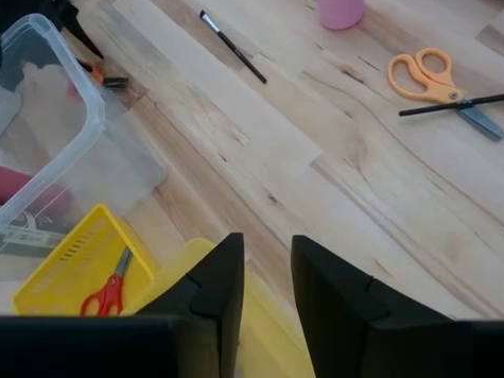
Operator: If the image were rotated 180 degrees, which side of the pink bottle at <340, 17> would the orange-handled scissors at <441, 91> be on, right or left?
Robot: Left.
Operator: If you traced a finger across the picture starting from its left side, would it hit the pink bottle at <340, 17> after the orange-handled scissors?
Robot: No.
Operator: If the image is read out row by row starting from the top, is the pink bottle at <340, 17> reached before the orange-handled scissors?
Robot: Yes.
